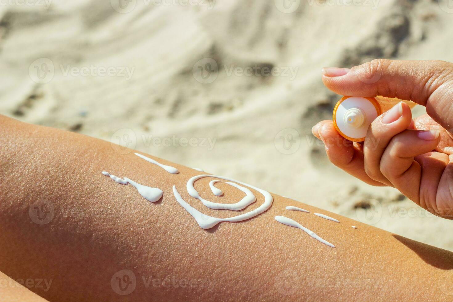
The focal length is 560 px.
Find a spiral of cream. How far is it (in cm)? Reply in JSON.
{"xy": [212, 205], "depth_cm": 40.6}
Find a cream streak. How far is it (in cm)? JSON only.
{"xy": [302, 227], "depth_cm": 40.1}
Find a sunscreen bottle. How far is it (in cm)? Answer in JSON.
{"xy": [360, 114], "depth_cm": 39.3}
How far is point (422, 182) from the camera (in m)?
0.405
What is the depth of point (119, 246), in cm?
38.5
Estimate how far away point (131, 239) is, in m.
0.386
